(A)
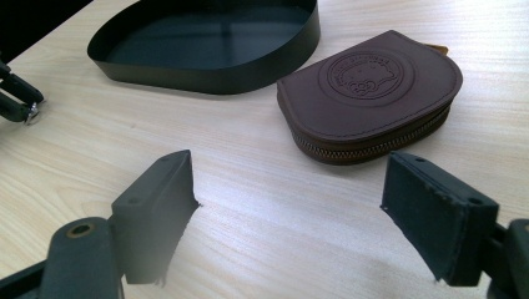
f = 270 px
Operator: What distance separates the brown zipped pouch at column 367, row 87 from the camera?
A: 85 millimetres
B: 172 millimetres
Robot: B
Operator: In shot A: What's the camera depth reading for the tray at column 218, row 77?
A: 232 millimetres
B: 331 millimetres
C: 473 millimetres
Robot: A
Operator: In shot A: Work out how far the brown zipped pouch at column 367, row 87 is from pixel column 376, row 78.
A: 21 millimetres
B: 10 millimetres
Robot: B
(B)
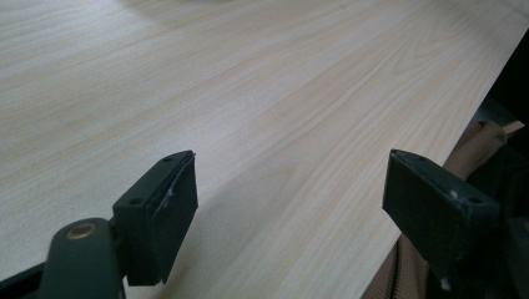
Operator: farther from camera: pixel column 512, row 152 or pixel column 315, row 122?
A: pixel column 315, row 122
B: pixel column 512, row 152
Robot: B
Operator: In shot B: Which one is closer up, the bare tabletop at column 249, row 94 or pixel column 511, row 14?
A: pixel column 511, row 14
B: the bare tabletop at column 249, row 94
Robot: B
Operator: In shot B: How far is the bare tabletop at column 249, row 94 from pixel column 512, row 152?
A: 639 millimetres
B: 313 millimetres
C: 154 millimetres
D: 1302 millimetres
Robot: B
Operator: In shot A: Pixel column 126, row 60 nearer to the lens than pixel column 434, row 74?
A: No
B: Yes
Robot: A
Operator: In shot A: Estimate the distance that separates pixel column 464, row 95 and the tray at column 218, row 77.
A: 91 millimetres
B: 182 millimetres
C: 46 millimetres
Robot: B
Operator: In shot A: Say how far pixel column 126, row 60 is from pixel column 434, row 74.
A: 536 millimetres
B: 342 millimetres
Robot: B
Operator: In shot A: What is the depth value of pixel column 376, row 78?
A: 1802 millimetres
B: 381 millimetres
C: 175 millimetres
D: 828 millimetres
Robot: C
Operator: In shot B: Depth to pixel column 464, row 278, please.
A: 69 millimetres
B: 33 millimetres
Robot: A
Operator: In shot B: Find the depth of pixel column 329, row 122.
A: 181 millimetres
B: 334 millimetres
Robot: A
